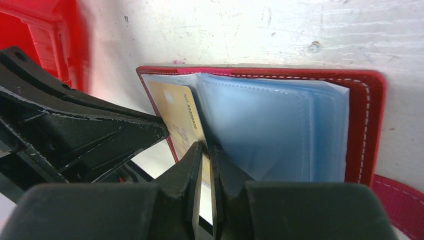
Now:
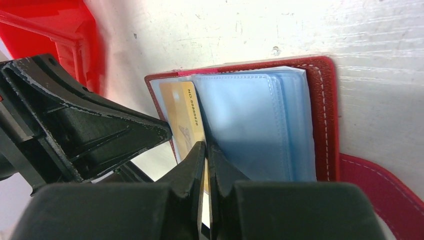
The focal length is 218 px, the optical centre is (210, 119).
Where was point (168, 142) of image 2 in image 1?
[165, 140]
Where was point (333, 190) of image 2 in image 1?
on the gripper
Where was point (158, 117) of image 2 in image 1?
[154, 113]
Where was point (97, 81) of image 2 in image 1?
[80, 67]
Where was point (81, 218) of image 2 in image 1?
on the gripper
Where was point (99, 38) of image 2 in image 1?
[81, 19]
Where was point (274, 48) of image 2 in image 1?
[314, 44]
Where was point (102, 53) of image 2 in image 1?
[85, 37]
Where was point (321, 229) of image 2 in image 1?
on the gripper
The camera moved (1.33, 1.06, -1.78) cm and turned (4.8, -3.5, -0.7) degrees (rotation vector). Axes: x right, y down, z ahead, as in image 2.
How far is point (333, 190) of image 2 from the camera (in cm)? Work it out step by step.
Match in image 1: it moves with the camera, so can't triangulate
Depth by eye ≈ 3.3 cm
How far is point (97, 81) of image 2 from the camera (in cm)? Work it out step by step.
Match in image 1: (80, 67)
Lens distortion: small
Corrected for the turn = (80, 67) rotated by (-4.8, 3.5, 0.7) degrees = (100, 86)
Disparity in y = 86 − 81 = 5 px, too small to triangulate
Depth by eye ≈ 32.2 cm
